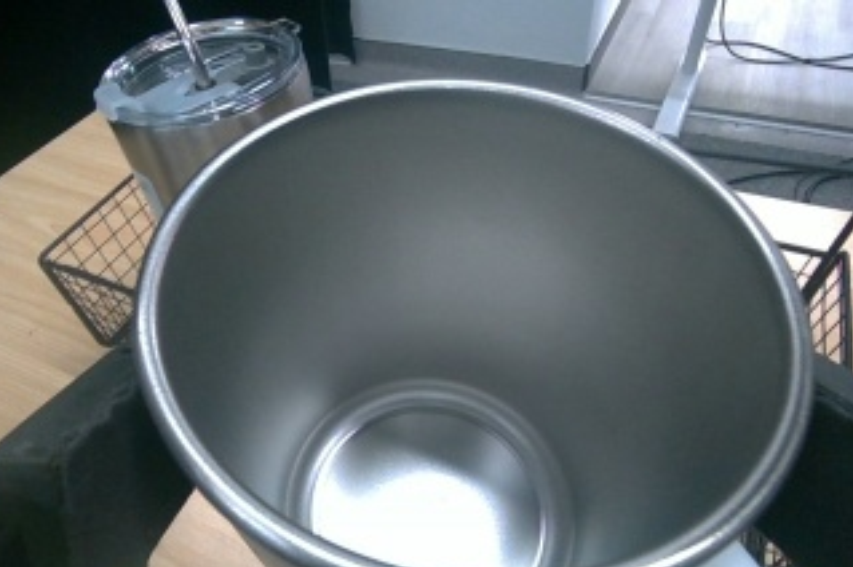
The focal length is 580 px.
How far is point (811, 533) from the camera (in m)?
0.074
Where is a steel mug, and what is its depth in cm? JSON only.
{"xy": [466, 373], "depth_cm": 12.7}
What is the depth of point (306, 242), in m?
0.099
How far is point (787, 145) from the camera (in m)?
1.499
